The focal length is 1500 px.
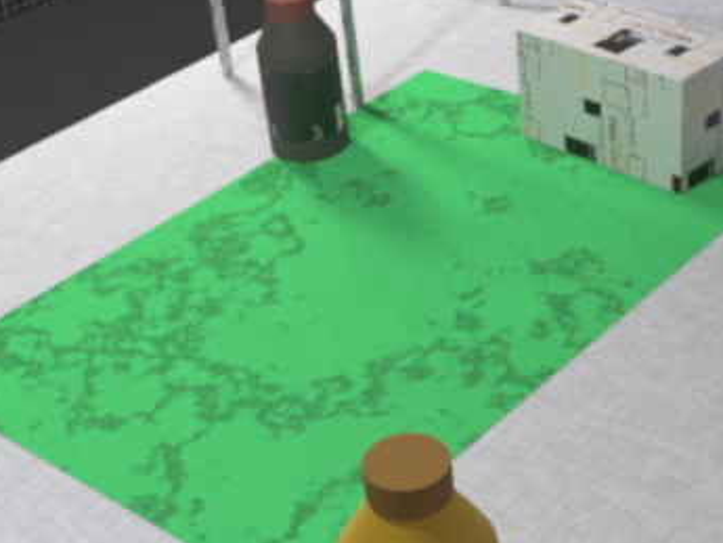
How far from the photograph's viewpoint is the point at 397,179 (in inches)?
36.37

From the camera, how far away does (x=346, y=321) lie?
79.7 centimetres

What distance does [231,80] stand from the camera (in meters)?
1.076

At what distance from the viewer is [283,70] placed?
0.922m

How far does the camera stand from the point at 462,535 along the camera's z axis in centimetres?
49.9

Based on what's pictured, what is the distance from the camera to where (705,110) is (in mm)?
856

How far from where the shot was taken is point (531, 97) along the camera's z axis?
0.931 meters
